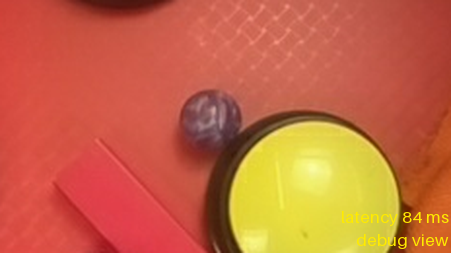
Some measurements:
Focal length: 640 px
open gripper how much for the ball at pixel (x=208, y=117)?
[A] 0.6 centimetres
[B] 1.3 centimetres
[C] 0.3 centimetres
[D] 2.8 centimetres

D

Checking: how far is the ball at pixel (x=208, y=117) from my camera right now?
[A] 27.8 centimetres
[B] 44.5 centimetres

A

